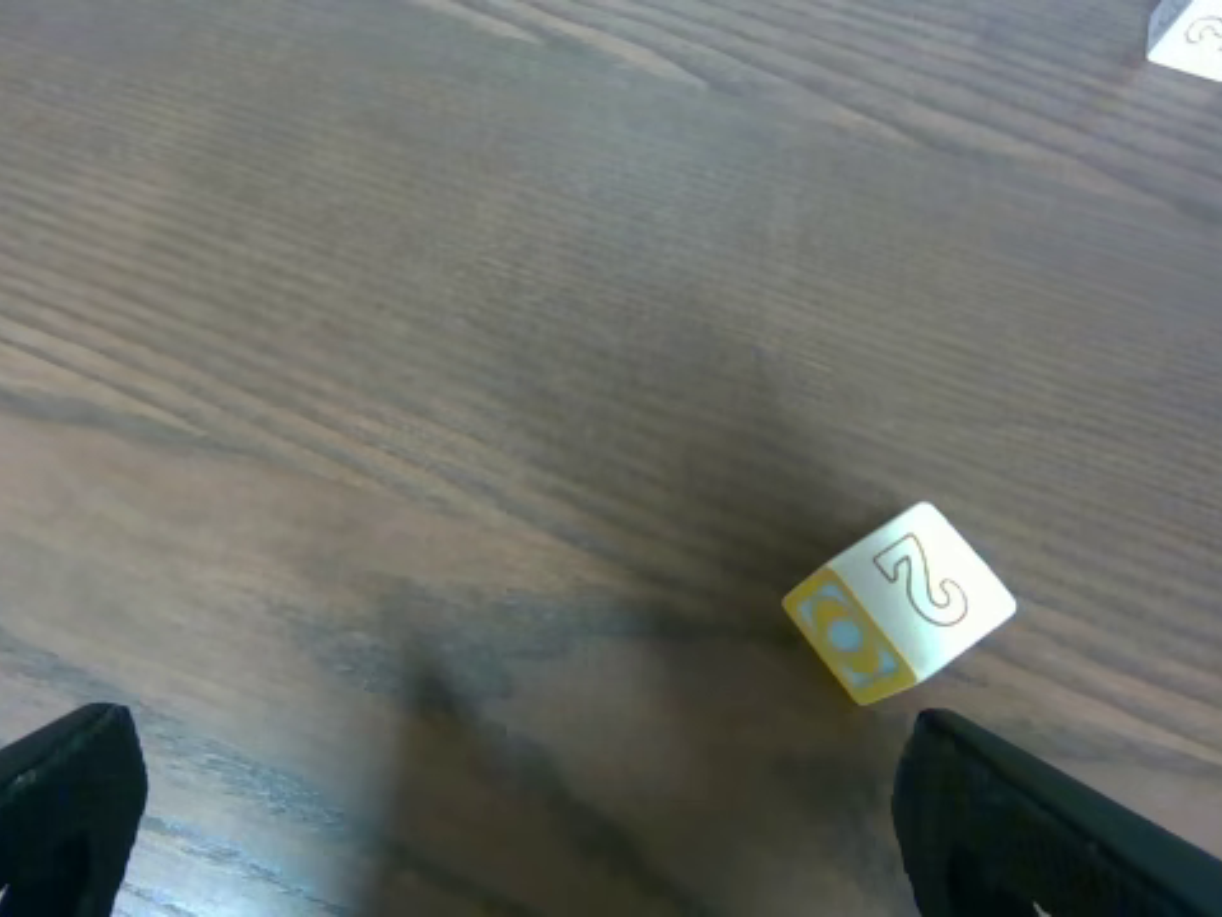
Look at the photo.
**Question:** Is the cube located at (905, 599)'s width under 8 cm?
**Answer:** Yes.

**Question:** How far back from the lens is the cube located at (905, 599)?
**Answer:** Close to 17.1 cm.

